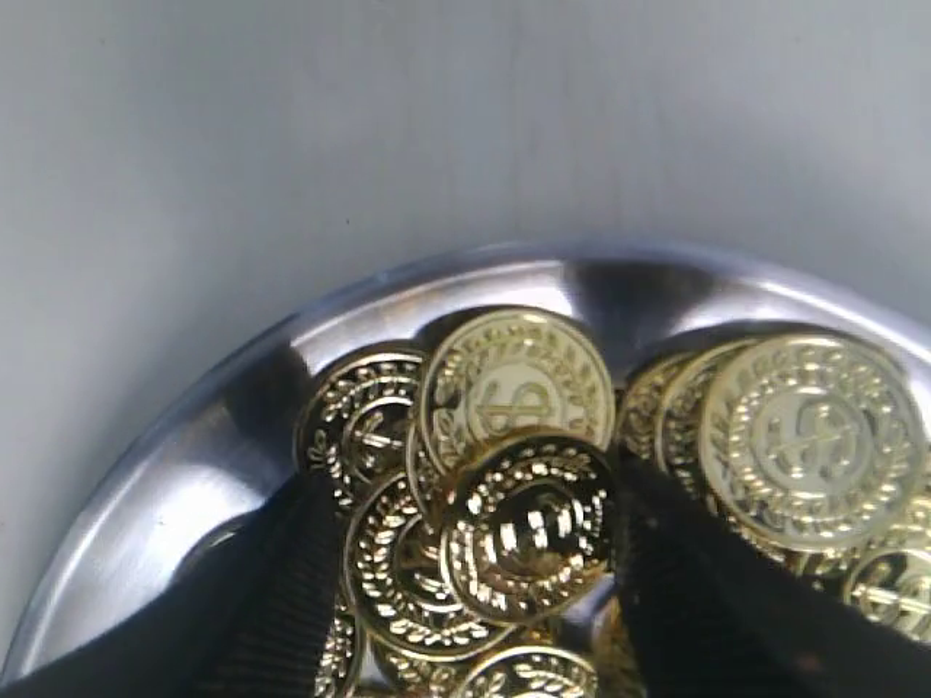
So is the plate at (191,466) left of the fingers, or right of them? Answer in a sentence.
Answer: Measured against the claw, the plate at (191,466) lies left.
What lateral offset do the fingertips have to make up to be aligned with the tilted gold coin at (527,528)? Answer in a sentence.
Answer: Taken left-right from the claw, the tilted gold coin at (527,528) is located 9 mm to the right.
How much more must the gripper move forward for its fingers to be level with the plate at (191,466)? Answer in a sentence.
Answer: Depth-wise, along the approach, the plate at (191,466) lies in front of the fingers by 10 mm.
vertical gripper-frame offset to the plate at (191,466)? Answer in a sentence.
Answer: The TCP, moving up or down in the tool frame to center on the plate at (191,466), needs to go 5 mm up.
